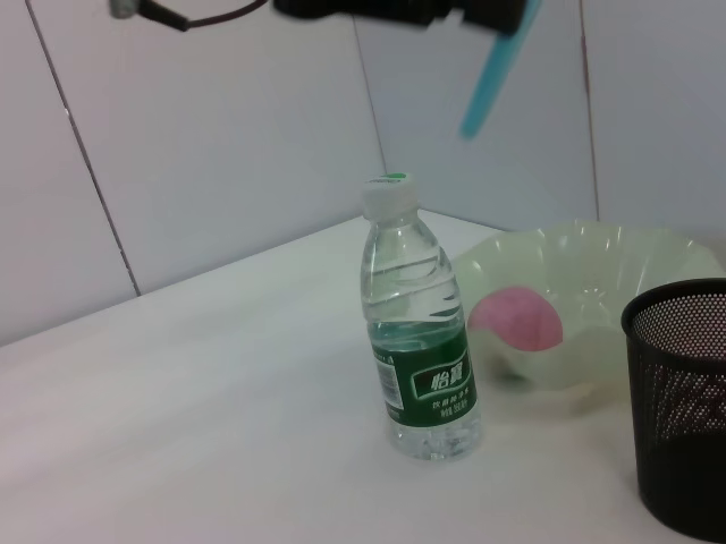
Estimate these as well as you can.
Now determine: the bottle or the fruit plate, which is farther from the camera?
the fruit plate
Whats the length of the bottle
6.9 inches
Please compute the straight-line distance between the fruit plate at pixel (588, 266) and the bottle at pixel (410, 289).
9.7 inches
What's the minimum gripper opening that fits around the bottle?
2.2 inches
